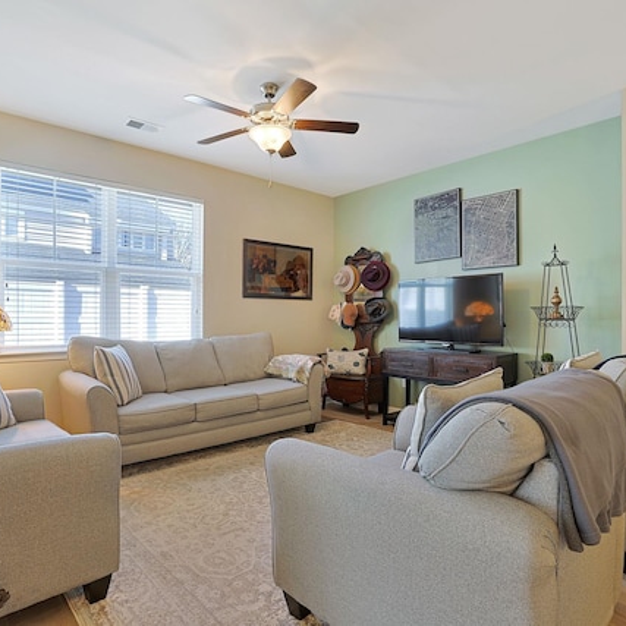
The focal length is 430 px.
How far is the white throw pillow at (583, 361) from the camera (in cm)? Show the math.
Endpoints: (560, 369), (602, 357)
Real size: about 22.0 cm
Apparent size = sqrt((602 - 560)^2 + (369 - 357)^2) = 44 px
Depth = focal length * real size / apparent size = 430 * 22.0 / 44 = 215.0 cm
